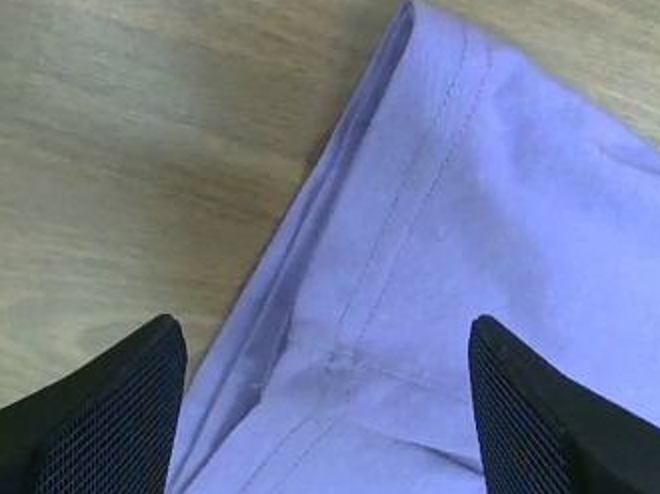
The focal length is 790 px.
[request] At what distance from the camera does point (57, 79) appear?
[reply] 7in
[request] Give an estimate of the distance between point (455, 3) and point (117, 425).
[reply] 5in
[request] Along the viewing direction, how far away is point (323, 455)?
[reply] 8in
